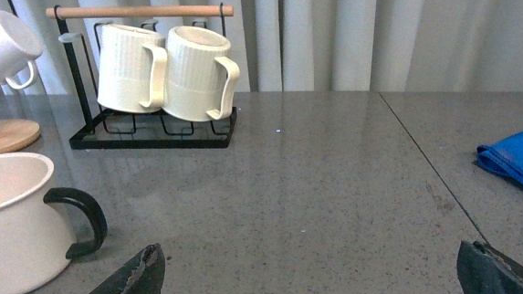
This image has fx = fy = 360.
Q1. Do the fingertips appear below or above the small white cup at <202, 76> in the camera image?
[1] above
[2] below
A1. [2]

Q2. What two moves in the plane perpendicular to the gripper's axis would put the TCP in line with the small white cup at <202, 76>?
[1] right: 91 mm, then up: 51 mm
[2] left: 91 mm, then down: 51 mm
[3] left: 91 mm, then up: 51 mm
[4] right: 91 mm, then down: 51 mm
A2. [2]

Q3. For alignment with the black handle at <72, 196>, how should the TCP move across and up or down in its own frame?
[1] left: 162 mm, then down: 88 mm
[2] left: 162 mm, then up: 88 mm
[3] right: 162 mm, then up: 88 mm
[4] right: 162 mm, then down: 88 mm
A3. [1]

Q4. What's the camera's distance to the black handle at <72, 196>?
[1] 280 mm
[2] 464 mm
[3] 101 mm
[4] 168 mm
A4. [1]

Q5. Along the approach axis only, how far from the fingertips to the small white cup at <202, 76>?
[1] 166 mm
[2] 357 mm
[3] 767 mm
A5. [2]

